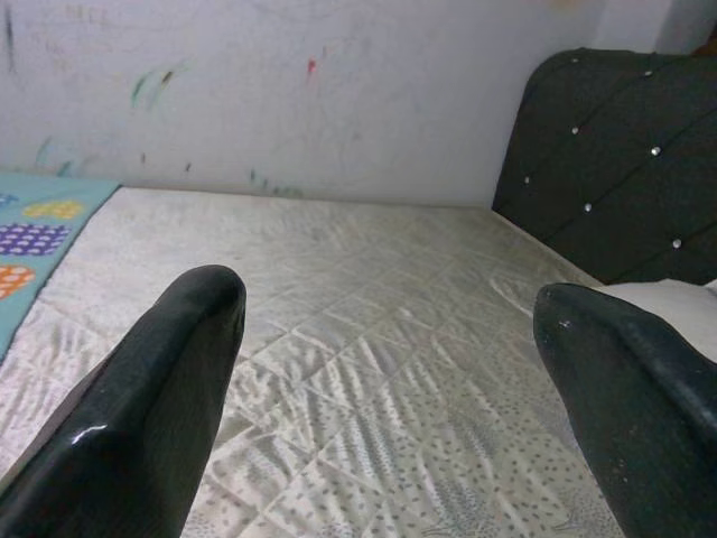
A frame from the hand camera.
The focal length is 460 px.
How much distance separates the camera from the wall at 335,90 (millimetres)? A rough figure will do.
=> 1293 mm
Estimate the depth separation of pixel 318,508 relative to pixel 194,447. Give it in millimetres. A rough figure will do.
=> 403 mm
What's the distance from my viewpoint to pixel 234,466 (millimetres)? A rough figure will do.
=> 509 mm
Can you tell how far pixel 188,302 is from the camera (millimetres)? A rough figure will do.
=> 79 mm
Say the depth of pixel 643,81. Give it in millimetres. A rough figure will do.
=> 1084 mm
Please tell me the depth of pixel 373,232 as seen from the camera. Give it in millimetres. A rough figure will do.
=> 1226 mm
